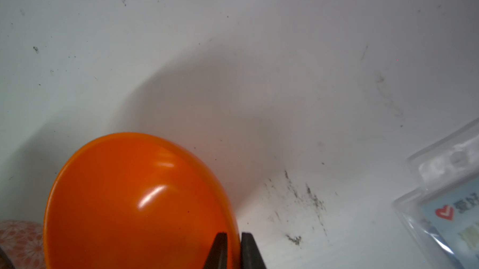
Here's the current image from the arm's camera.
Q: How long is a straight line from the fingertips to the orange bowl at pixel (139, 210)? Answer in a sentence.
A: Right now, the orange bowl is 0.074 m from the gripper tips.
